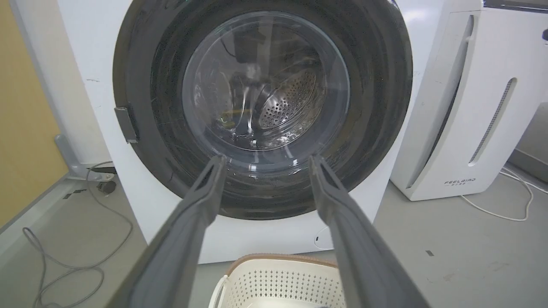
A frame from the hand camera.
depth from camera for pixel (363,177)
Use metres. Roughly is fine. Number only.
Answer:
0.44
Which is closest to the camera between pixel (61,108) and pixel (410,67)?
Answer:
pixel (410,67)
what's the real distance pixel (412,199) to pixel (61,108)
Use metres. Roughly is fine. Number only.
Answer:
1.52
